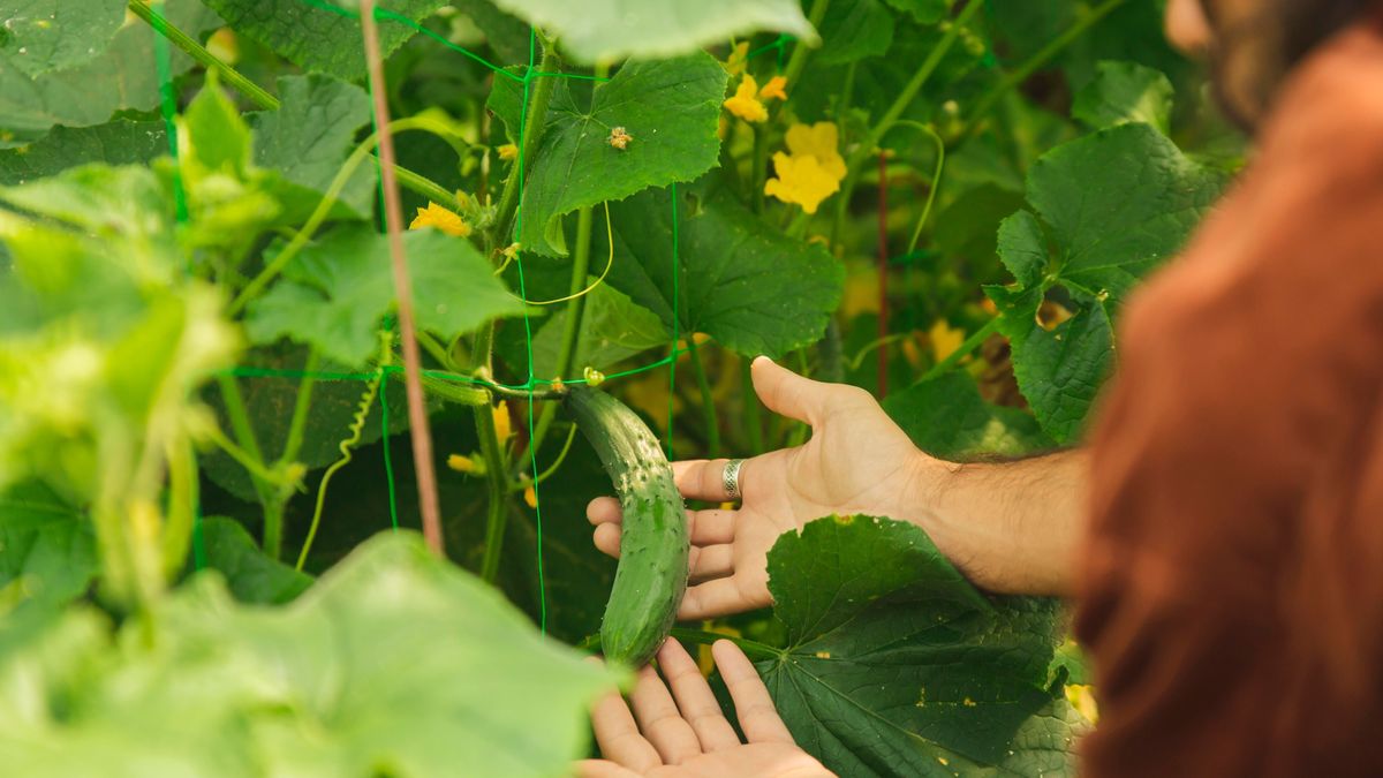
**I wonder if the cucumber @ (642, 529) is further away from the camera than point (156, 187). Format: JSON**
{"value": true}

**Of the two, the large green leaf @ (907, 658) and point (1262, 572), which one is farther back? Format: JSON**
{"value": "large green leaf @ (907, 658)"}

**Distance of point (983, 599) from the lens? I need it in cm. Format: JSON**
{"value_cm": 111.7}

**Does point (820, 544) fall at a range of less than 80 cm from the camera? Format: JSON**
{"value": false}

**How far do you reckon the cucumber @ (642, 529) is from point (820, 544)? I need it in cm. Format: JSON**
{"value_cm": 10.9}

